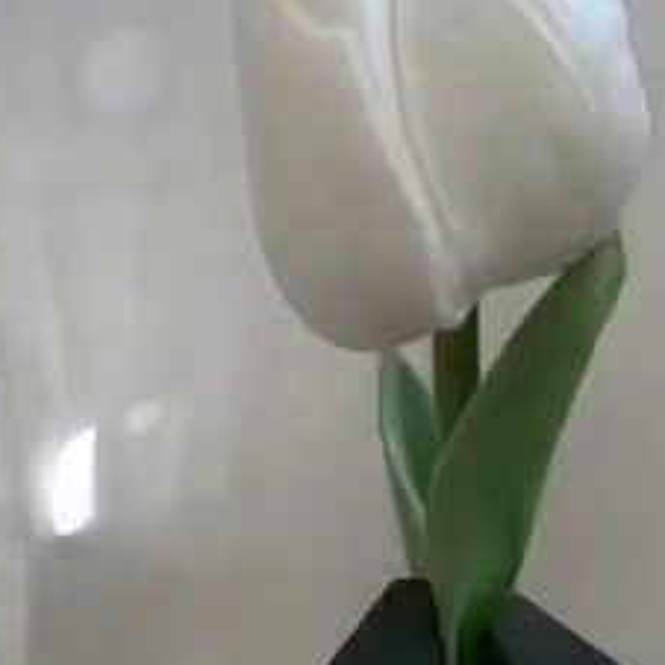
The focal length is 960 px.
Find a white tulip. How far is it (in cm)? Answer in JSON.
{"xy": [436, 66], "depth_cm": 8.3}
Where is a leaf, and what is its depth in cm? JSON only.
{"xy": [504, 442], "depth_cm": 9.6}
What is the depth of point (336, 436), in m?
0.17
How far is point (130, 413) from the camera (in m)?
0.17
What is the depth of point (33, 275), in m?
0.17
